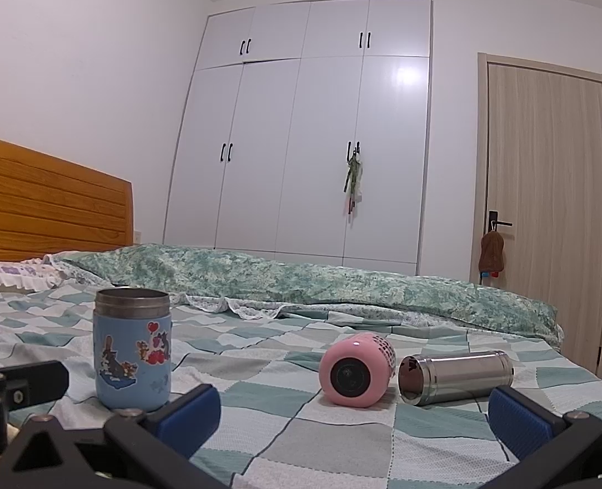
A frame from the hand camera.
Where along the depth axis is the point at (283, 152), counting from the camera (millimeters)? The camera is 2613 mm from the point at (283, 152).
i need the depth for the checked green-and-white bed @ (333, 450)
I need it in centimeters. Around 29.9 cm.
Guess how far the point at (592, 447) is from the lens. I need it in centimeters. Approximately 6.3 cm.
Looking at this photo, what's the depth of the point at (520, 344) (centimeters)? Somewhere near 83.3 cm.
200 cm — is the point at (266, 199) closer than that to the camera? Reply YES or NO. NO.
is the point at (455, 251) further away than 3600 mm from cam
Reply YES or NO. NO.
